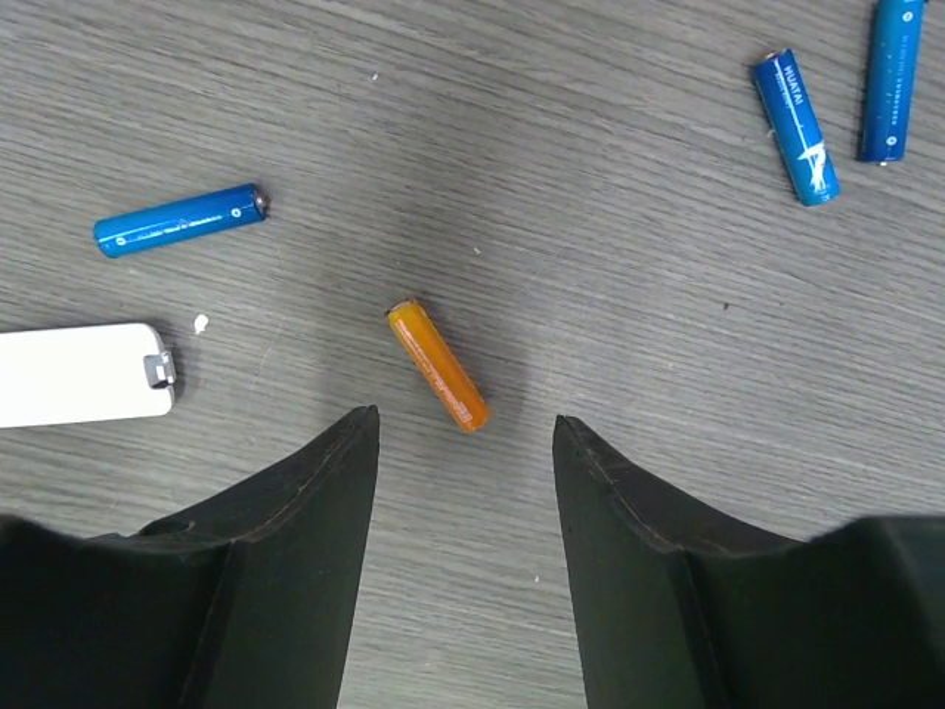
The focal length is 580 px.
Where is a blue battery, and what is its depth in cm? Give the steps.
Pixel: (182, 220)
Edge pixels: (97, 241), (266, 199)
Size in pixels = √((266 − 97)² + (241 − 199)²) = 174 px
Real size ≈ 4.4 cm
Distance = focal length × real size / size in pixels = 580 × 4.4 / 174 = 14.7 cm
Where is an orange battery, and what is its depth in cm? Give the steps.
Pixel: (436, 365)
Edge pixels: (397, 304), (480, 426)
Size in pixels = √((480 − 397)² + (426 − 304)²) = 148 px
Real size ≈ 4.2 cm
Distance = focal length × real size / size in pixels = 580 × 4.2 / 148 = 16.5 cm
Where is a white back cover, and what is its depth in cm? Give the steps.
Pixel: (81, 377)
Edge pixels: (82, 326), (89, 422)
Size in pixels = √((89 − 82)² + (422 − 326)²) = 96 px
Real size ≈ 2.8 cm
Distance = focal length × real size / size in pixels = 580 × 2.8 / 96 = 16.9 cm
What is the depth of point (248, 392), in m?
0.170
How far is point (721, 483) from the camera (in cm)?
19.0
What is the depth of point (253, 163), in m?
0.154
